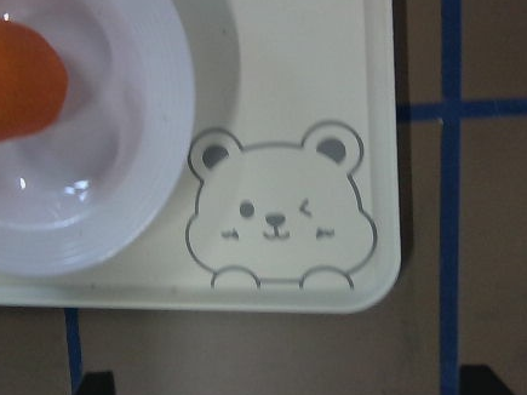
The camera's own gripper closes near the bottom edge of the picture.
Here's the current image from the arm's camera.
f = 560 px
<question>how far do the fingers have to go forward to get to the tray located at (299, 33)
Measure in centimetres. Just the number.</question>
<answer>17.3</answer>
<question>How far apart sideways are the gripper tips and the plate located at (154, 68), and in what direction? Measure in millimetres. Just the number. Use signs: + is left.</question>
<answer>63</answer>
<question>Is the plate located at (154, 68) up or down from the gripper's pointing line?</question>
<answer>up</answer>
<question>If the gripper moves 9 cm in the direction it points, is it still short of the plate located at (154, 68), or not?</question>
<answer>yes</answer>
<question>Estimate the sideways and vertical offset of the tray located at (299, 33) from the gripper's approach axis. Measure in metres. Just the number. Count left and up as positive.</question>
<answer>-0.021, 0.121</answer>
